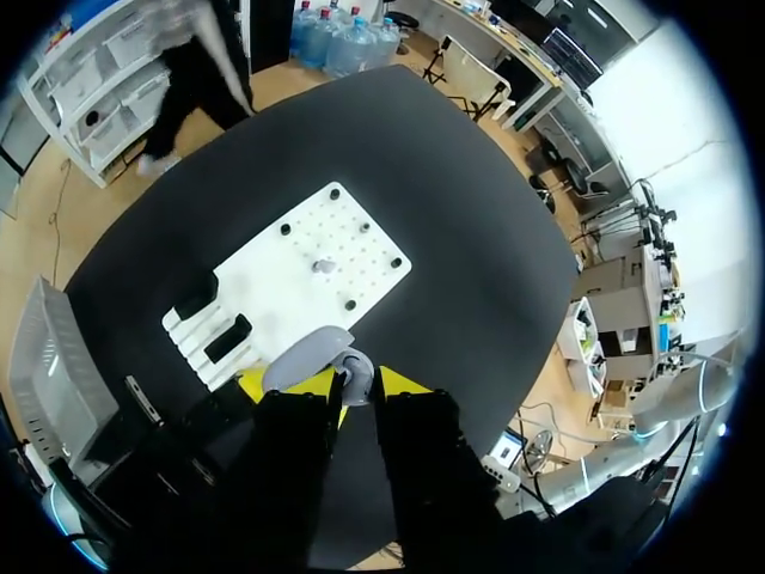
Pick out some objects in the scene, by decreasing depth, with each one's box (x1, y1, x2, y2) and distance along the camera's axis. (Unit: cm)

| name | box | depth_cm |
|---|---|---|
| white plastic bin | [557, 298, 598, 362] | 120.2 |
| beige chair | [423, 35, 515, 122] | 94.3 |
| white perforated board | [163, 182, 411, 391] | 27.3 |

